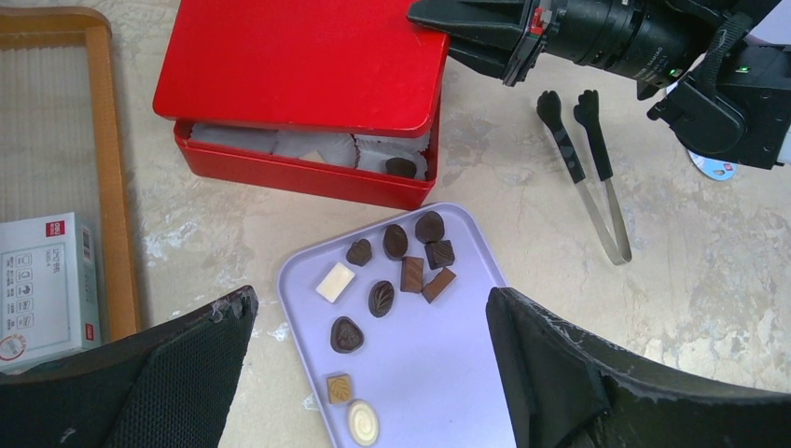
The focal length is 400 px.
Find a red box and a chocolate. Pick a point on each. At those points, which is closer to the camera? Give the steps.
Red box: pixel (275, 64), depth ~ 29.6 cm
Chocolate: pixel (347, 338), depth ~ 36.6 cm
Compare the depths: 29.6 < 36.6
Closer to the camera: red box
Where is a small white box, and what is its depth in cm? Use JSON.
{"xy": [48, 275], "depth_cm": 30.1}
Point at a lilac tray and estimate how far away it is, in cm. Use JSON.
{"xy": [421, 369], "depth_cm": 38.5}
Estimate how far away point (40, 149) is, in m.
0.381
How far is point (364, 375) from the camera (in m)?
0.372
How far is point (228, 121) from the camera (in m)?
0.302
